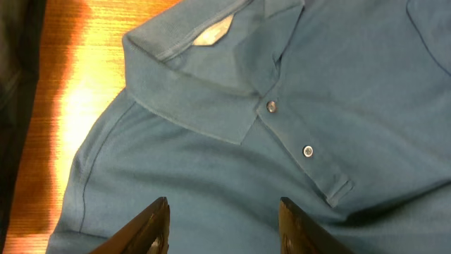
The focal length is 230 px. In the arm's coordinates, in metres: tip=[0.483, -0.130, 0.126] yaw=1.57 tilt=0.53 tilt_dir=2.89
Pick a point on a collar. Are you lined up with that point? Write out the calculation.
Collar: pixel (210, 109)
Going straight down, the gripper lands at: (204, 168)
Error right in the picture ≈ 0.005 m
Error up in the picture ≈ 0.059 m
Picture right, in the arm's axes = (cos(yaw), sin(yaw)) = (cos(1.57), sin(1.57)) = (0.001, 1.000)
Picture up, in the arm's axes = (-sin(yaw), cos(yaw)) = (-1.000, 0.001)
Move = error right * picture right + error up * picture up = 0.005 * (0.001, 1.000) + 0.059 * (-1.000, 0.001) = (-0.059, 0.005) m
Goal = tip + move = (0.483, -0.130) + (-0.059, 0.005) = (0.424, -0.125) m
Distance to move = sqrt((-0.059)^2 + 0.005^2) = 0.059 m
Lined up (within 0.02 m)? 0.059 >= 0.02, so no
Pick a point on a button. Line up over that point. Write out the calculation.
Button: pixel (271, 106)
Going straight down, the gripper lands at: (204, 168)
Error right in the picture ≈ 0.069 m
Error up in the picture ≈ 0.064 m
Picture right, in the arm's axes = (cos(yaw), sin(yaw)) = (cos(1.57), sin(1.57)) = (0.001, 1.000)
Picture up, in the arm's axes = (-sin(yaw), cos(yaw)) = (-1.000, 0.001)
Move = error right * picture right + error up * picture up = 0.069 * (0.001, 1.000) + 0.064 * (-1.000, 0.001) = (-0.064, 0.069) m
Goal = tip + move = (0.483, -0.130) + (-0.064, 0.069) = (0.419, -0.061) m
Distance to move = sqrt((-0.064)^2 + 0.069^2) = 0.094 m
Lined up to begin with (within 0.02 m)? 0.094 >= 0.02, so no
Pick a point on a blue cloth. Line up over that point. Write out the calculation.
Blue cloth: pixel (345, 59)
Going straight down, the gripper lands at: (204, 168)
Error right in the picture ≈ 0.155 m
Error up in the picture ≈ 0.120 m
Picture right, in the arm's axes = (cos(yaw), sin(yaw)) = (cos(1.57), sin(1.57)) = (0.001, 1.000)
Picture up, in the arm's axes = (-sin(yaw), cos(yaw)) = (-1.000, 0.001)
Move = error right * picture right + error up * picture up = 0.155 * (0.001, 1.000) + 0.120 * (-1.000, 0.001) = (-0.120, 0.155) m
Goal = tip + move = (0.483, -0.130) + (-0.120, 0.155) = (0.363, 0.025) m
Distance to move = sqrt((-0.120)^2 + 0.155^2) = 0.196 m
Lined up to begin with (within 0.02 m)? 0.196 >= 0.02, so no
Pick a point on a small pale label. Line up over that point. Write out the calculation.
Small pale label: pixel (216, 31)
Going straight down, the gripper lands at: (204, 168)
Error right in the picture ≈ 0.010 m
Error up in the picture ≈ 0.139 m
Picture right, in the arm's axes = (cos(yaw), sin(yaw)) = (cos(1.57), sin(1.57)) = (0.001, 1.000)
Picture up, in the arm's axes = (-sin(yaw), cos(yaw)) = (-1.000, 0.001)
Move = error right * picture right + error up * picture up = 0.010 * (0.001, 1.000) + 0.139 * (-1.000, 0.001) = (-0.139, 0.010) m
Goal = tip + move = (0.483, -0.130) + (-0.139, 0.010) = (0.344, -0.120) m
Distance to move = sqrt((-0.139)^2 + 0.010^2) = 0.139 m
Lined up to begin with (within 0.02 m)? 0.139 >= 0.02, so no
